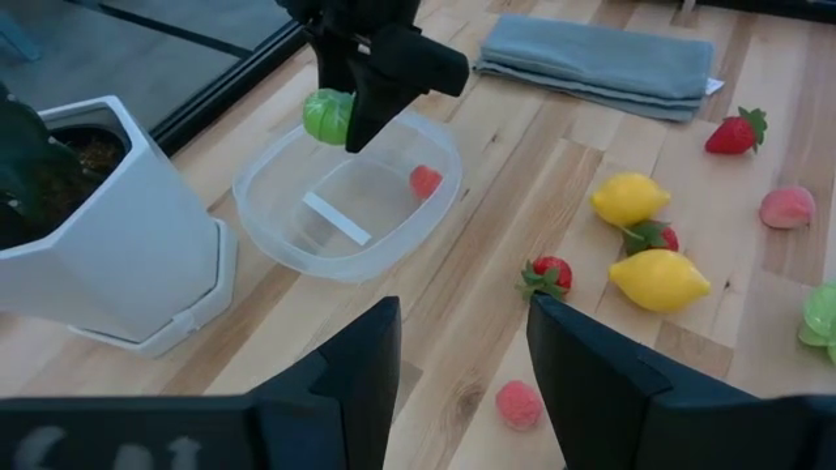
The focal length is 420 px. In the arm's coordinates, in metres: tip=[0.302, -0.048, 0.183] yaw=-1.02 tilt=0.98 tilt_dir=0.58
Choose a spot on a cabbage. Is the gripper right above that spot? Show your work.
Cabbage: pixel (327, 115)
Spot straight below the gripper: (451, 452)
Offset right in the image ≈ -0.090 m
Offset up in the image ≈ 0.223 m
Image right, in the arm's axes = (cos(yaw), sin(yaw)) = (cos(-1.02), sin(-1.02)) = (0.523, -0.852)
Image up, in the arm's axes = (-sin(yaw), cos(yaw)) = (0.852, 0.523)
Move = offset right × image right + offset up × image up = -0.090 × (0.523, -0.852) + 0.223 × (0.852, 0.523) = (0.143, 0.193) m
Goal = tip + move = (0.302, -0.048) + (0.143, 0.193) = (0.445, 0.145) m
Length of the move = √(0.143² + 0.193²) = 0.240 m
Lined up (within 0.02 m)? 0.240 ≥ 0.02, so no
